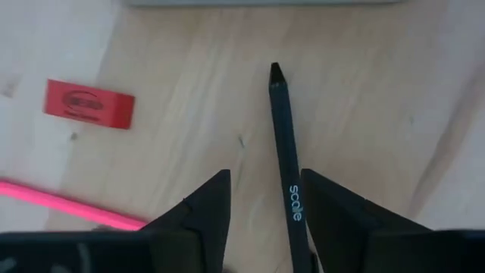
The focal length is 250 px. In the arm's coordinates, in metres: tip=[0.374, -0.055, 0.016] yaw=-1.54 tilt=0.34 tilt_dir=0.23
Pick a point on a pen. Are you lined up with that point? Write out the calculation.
Pen: at (287, 162)
Where the gripper would land: (266, 172)
Gap right in the image ≈ 0.011 m
Gap up in the image ≈ 0.006 m
Image right, in the arm's axes = (cos(yaw), sin(yaw)) = (cos(-1.54), sin(-1.54)) = (0.031, -1.000)
Image up, in the arm's axes = (-sin(yaw), cos(yaw)) = (1.000, 0.031)
Move = gap right × image right + gap up × image up = 0.011 × (0.031, -1.000) + 0.006 × (1.000, 0.031) = (0.006, -0.011) m
Target = tip + move = (0.374, -0.055) + (0.006, -0.011) = (0.380, -0.066) m
Distance to move = √(0.006² + (-0.011)²) = 0.013 m
Lined up (within 0.02 m)? 0.013 < 0.02, so yes
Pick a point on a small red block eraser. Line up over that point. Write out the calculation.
Small red block eraser: at (89, 104)
Where the gripper would land: (266, 172)
Gap right in the image ≈ -0.100 m
Gap up in the image ≈ 0.038 m
Image right, in the arm's axes = (cos(yaw), sin(yaw)) = (cos(-1.54), sin(-1.54)) = (0.031, -1.000)
Image up, in the arm's axes = (-sin(yaw), cos(yaw)) = (1.000, 0.031)
Move = gap right × image right + gap up × image up = -0.100 × (0.031, -1.000) + 0.038 × (1.000, 0.031) = (0.035, 0.101) m
Target = tip + move = (0.374, -0.055) + (0.035, 0.101) = (0.409, 0.046) m
Distance to move = √(0.035² + 0.101²) = 0.107 m
Lined up to begin with (within 0.02 m)? 0.107 ≥ 0.02, so no
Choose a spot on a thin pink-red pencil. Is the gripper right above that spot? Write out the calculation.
Thin pink-red pencil: at (69, 204)
Where the gripper would land: (266, 172)
Gap right in the image ≈ -0.117 m
Gap up in the image ≈ -0.020 m
Image right, in the arm's axes = (cos(yaw), sin(yaw)) = (cos(-1.54), sin(-1.54)) = (0.031, -1.000)
Image up, in the arm's axes = (-sin(yaw), cos(yaw)) = (1.000, 0.031)
Move = gap right × image right + gap up × image up = -0.117 × (0.031, -1.000) + (-0.020) × (1.000, 0.031) = (-0.024, 0.116) m
Target = tip + move = (0.374, -0.055) + (-0.024, 0.116) = (0.350, 0.061) m
Distance to move = √((-0.024)² + 0.116²) = 0.118 m
Lined up (within 0.02 m)? 0.118 ≥ 0.02, so no
